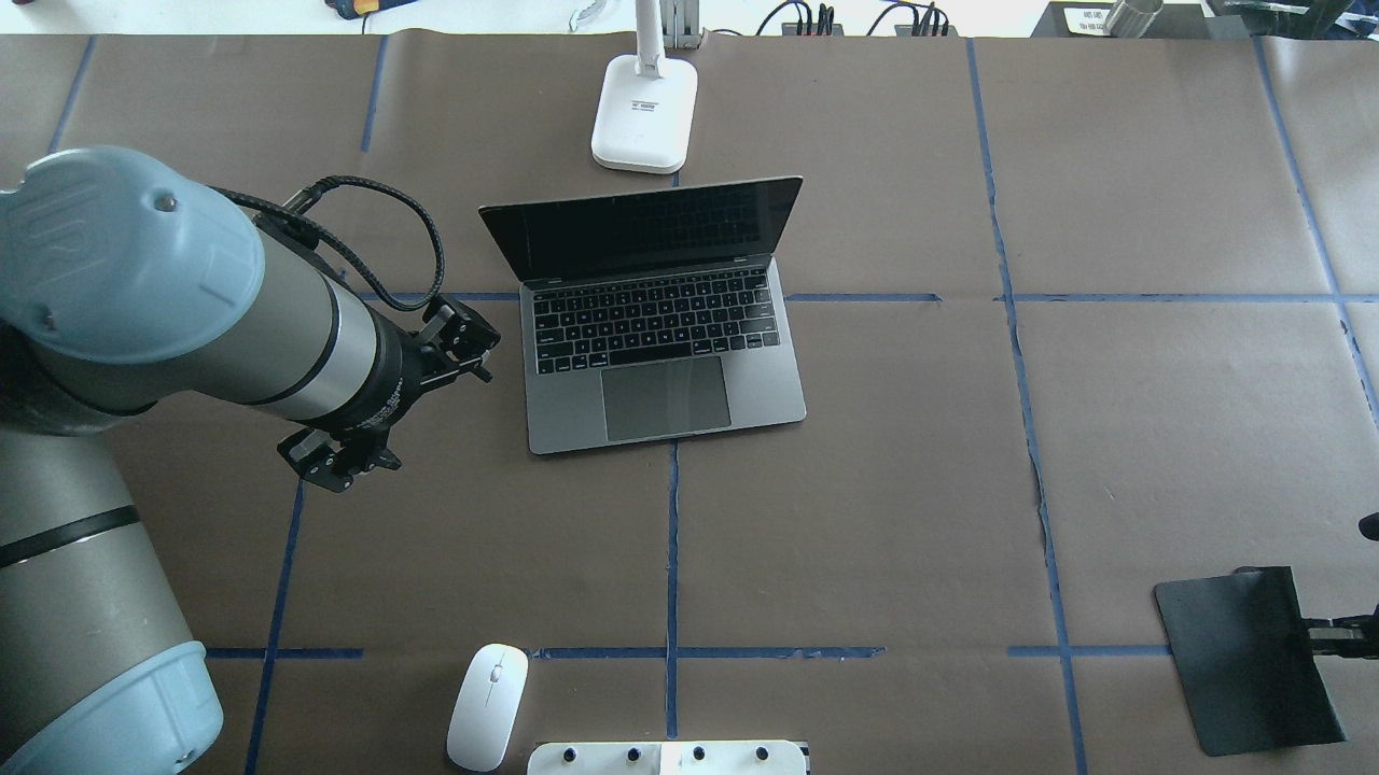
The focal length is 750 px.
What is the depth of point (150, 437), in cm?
82.7
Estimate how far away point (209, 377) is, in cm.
30.9
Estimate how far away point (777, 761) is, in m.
0.710
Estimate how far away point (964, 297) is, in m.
0.899
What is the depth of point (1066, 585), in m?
0.787
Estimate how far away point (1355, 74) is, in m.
1.026
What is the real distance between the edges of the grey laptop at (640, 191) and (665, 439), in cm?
30.6
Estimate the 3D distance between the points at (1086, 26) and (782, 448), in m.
0.790
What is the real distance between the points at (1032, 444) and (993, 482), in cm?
6.5
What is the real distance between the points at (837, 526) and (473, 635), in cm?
39.1
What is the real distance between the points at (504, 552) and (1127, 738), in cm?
64.6
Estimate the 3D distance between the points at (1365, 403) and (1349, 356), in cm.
5.7
